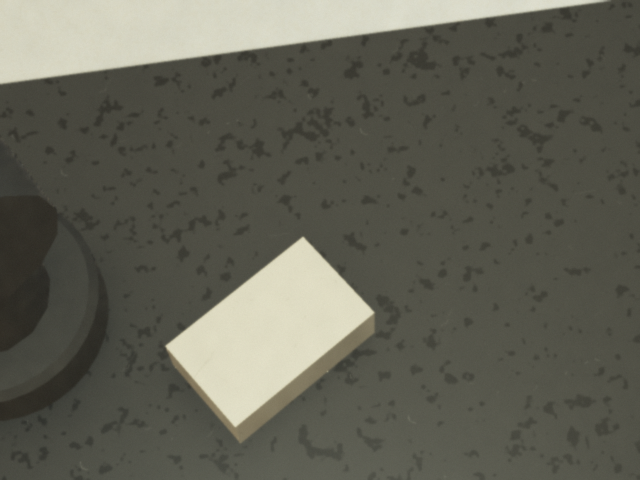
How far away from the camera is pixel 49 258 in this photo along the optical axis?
67.6cm

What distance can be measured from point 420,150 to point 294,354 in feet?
0.457

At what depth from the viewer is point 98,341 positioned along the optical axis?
68.3cm

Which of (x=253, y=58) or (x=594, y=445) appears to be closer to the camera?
(x=594, y=445)

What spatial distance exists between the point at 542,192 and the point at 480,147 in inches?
1.59

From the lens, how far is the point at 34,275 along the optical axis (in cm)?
64.1

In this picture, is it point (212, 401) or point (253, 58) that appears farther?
point (253, 58)

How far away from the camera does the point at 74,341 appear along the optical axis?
660mm

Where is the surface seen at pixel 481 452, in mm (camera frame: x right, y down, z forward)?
(77, 101, 665)

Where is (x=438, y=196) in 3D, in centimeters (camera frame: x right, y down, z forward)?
(6.1, -2.2, 72.0)

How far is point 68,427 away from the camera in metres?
0.678

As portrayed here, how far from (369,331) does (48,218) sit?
0.620ft

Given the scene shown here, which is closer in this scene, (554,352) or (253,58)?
(554,352)

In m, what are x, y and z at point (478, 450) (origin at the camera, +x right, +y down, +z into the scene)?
(0.075, 0.100, 0.666)

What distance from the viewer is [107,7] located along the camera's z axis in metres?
1.522

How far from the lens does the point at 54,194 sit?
72.9cm

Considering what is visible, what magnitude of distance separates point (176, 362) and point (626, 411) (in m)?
0.216

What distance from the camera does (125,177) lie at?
73.2 cm

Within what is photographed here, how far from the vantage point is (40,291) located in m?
0.652

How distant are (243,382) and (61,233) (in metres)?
0.117

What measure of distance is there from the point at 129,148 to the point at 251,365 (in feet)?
0.493
